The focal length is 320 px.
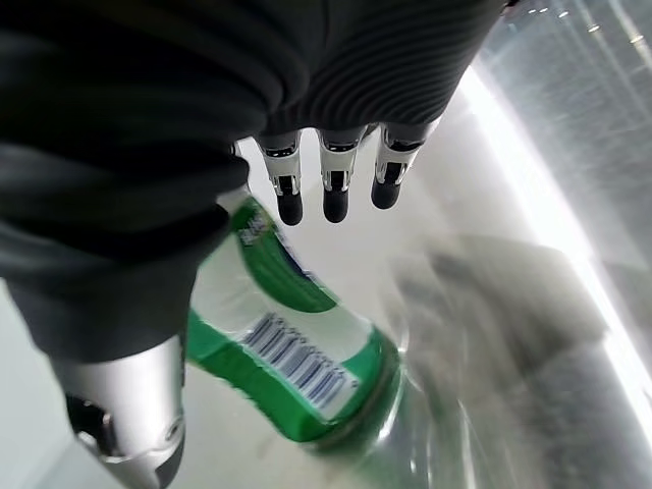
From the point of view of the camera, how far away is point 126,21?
4.0 cm

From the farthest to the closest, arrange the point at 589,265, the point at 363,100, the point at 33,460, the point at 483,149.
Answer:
the point at 33,460, the point at 483,149, the point at 589,265, the point at 363,100

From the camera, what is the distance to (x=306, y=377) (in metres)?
0.120

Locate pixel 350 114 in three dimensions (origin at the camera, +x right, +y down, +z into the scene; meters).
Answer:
(0.011, -0.040, 0.087)

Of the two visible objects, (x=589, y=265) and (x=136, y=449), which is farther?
(x=589, y=265)

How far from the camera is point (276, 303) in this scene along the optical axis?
4.75 inches

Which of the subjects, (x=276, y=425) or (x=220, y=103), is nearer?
(x=220, y=103)

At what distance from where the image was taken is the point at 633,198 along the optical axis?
19.2 centimetres

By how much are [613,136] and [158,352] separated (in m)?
0.290

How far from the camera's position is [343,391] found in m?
0.123

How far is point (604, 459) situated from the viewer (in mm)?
161

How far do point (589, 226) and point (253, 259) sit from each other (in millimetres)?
213

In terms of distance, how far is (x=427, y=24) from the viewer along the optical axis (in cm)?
6.1

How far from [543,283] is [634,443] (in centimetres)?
9.2

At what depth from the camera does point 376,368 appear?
0.429 feet

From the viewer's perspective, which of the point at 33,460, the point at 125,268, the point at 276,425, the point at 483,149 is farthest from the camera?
the point at 33,460

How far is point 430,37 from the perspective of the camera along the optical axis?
2.51 inches

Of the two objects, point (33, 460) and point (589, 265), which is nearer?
point (589, 265)

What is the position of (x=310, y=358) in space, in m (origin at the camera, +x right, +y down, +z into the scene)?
(0.000, 0.037, 0.121)

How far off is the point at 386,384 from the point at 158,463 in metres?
0.102

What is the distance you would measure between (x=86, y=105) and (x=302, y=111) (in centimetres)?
5.2

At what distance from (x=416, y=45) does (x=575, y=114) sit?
0.781 feet

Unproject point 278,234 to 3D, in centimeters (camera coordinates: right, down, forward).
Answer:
(-1.3, -1.0, 12.8)
